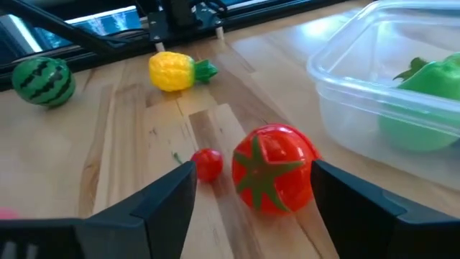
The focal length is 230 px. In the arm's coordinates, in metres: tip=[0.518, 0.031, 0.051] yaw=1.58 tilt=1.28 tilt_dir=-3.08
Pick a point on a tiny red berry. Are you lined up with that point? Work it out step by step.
Tiny red berry: pixel (209, 163)
Spot straight below the gripper: (260, 204)
Offset right in the image ≈ -0.033 m
Offset up in the image ≈ 0.041 m
Image right, in the arm's axes = (cos(yaw), sin(yaw)) = (cos(1.58), sin(1.58)) = (-0.009, 1.000)
Image up, in the arm's axes = (-sin(yaw), cos(yaw)) = (-1.000, -0.009)
Move = offset right × image right + offset up × image up = -0.033 × (-0.009, 1.000) + 0.041 × (-1.000, -0.009) = (-0.041, -0.033) m
Goal = tip + move = (0.518, 0.031) + (-0.041, -0.033) = (0.477, -0.002) m
Distance to move = √((-0.041)² + (-0.033)²) = 0.053 m
Lined up (within 0.02 m)? 0.053 ≥ 0.02, so no
